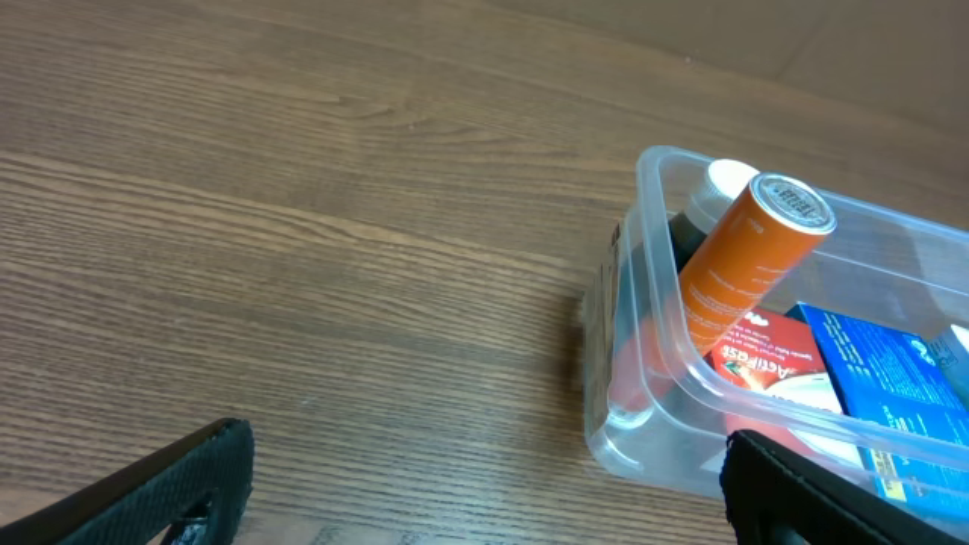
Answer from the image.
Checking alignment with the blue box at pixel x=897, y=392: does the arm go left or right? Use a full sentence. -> The blue box at pixel x=897, y=392 lies to the gripper's right.
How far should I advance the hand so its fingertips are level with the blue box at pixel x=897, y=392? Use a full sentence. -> Counting only the direction the gripper points, the blue box at pixel x=897, y=392 is ahead of the jaw tips by 130 millimeters.
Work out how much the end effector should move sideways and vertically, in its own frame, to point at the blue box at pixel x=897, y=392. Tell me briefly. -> You'd move 214 millimeters to the right and 94 millimeters down.
